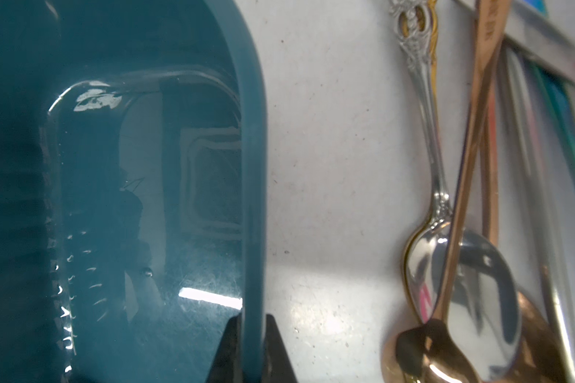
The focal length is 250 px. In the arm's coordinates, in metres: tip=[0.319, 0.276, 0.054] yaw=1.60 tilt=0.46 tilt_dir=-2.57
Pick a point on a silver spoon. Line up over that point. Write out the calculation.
Silver spoon: pixel (411, 0)
Spot straight below the gripper: (270, 284)
Error right in the picture ≈ 0.059 m
Error up in the picture ≈ 0.123 m
Picture right, in the arm's axes = (cos(yaw), sin(yaw)) = (cos(1.60), sin(1.60)) = (-0.029, 1.000)
Picture up, in the arm's axes = (-sin(yaw), cos(yaw)) = (-1.000, -0.029)
Move = error right × picture right + error up × picture up = 0.059 × (-0.029, 1.000) + 0.123 × (-1.000, -0.029) = (-0.125, 0.055) m
New position = tip + move = (0.319, 0.276) + (-0.125, 0.055) = (0.194, 0.331) m
Length of the move = √((-0.125)² + 0.055²) = 0.137 m
Lined up before moving (within 0.02 m)? 0.137 ≥ 0.02, so no
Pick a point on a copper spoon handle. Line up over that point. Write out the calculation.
Copper spoon handle: pixel (489, 34)
Spot straight below the gripper: (270, 284)
Error right in the picture ≈ 0.084 m
Error up in the picture ≈ 0.106 m
Picture right, in the arm's axes = (cos(yaw), sin(yaw)) = (cos(1.60), sin(1.60)) = (-0.029, 1.000)
Picture up, in the arm's axes = (-sin(yaw), cos(yaw)) = (-1.000, -0.029)
Move = error right × picture right + error up × picture up = 0.084 × (-0.029, 1.000) + 0.106 × (-1.000, -0.029) = (-0.108, 0.081) m
New position = tip + move = (0.319, 0.276) + (-0.108, 0.081) = (0.211, 0.357) m
Length of the move = √((-0.108)² + 0.081²) = 0.135 m
Lined up before moving (within 0.02 m)? 0.135 ≥ 0.02, so no
